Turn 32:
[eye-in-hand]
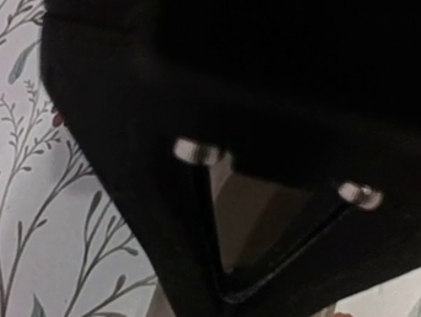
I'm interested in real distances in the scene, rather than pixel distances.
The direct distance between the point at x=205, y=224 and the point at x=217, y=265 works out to 15 millimeters.
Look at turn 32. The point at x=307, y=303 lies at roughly 74 millimeters from the camera.
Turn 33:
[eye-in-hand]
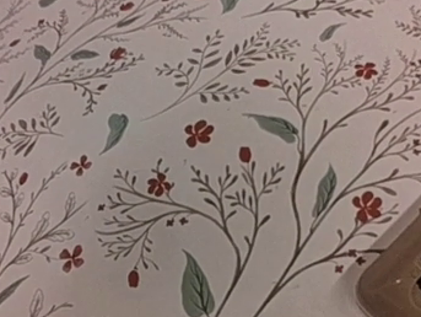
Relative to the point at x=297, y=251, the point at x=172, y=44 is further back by 87 millimeters.
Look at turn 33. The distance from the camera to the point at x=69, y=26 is 303 millimeters.
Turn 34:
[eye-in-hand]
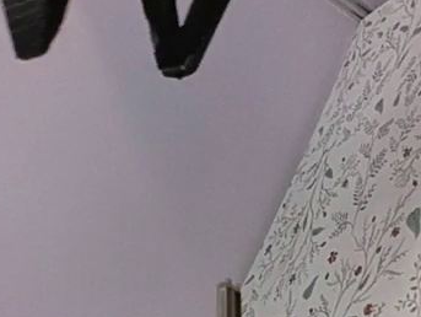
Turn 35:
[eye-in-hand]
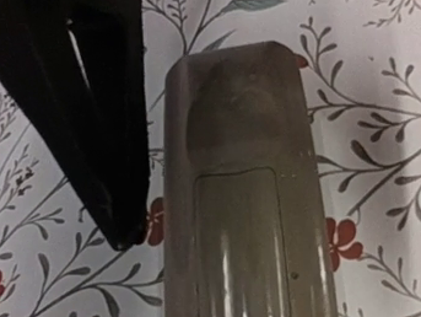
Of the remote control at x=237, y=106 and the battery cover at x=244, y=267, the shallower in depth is the battery cover.
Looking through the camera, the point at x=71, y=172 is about 81 millimeters away.
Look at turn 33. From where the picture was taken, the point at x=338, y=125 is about 214 millimeters away.
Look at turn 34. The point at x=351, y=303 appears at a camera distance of 369 millimeters.
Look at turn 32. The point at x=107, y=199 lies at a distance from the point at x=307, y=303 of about 85 millimeters.
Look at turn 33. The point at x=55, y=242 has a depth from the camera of 205 millimeters.
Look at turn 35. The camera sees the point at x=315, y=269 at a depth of 106 millimeters.
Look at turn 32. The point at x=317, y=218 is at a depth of 79 millimeters.
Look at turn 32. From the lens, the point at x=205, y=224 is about 74 millimeters away.
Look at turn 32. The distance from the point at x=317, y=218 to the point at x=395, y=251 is 23 millimeters.
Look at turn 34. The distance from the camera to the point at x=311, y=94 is 757 millimeters.
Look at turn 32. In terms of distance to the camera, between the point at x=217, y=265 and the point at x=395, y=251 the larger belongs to the point at x=217, y=265.
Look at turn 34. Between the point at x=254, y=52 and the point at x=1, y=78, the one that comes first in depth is the point at x=1, y=78.
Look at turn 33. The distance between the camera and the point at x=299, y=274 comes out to 175 millimeters.
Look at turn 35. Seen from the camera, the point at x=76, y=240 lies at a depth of 149 millimeters.
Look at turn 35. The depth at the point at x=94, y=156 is 82 millimeters.
